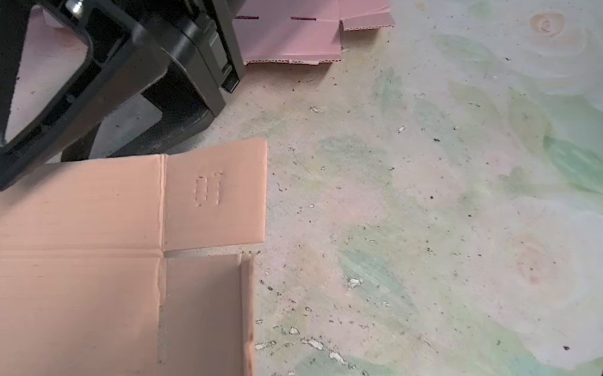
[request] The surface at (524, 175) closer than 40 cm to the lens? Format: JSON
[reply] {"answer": true}
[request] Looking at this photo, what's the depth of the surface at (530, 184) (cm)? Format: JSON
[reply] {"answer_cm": 26.4}
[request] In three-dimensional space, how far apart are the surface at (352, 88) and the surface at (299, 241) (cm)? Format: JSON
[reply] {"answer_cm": 12.2}
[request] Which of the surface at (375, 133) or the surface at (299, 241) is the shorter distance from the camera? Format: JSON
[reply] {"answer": "surface at (299, 241)"}
